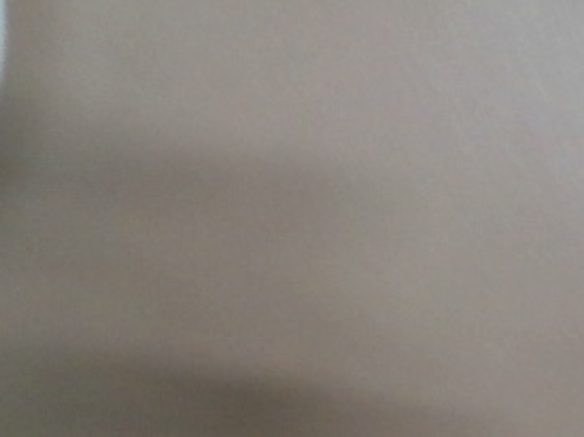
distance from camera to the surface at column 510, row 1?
Close to 0.24 m.
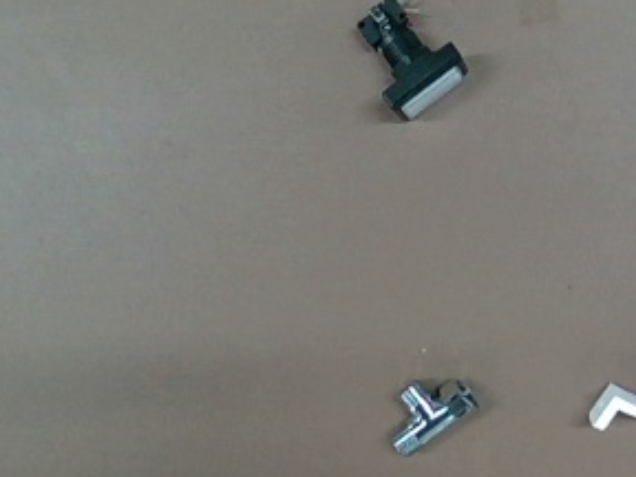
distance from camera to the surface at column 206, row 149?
Close to 0.56 m.
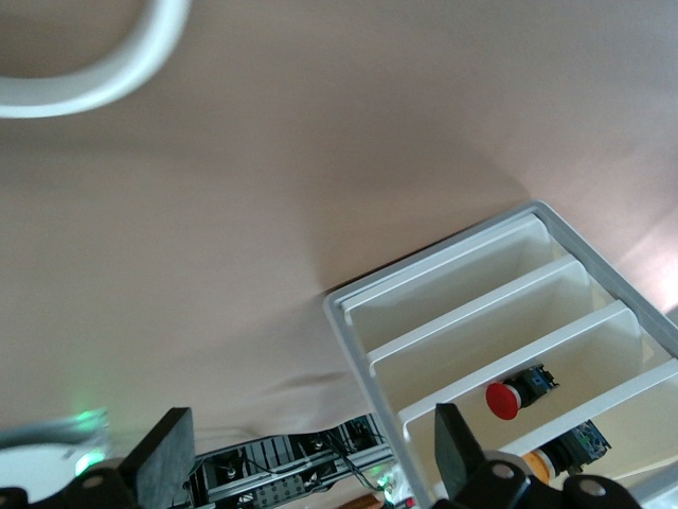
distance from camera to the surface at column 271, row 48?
Close to 0.25 m.
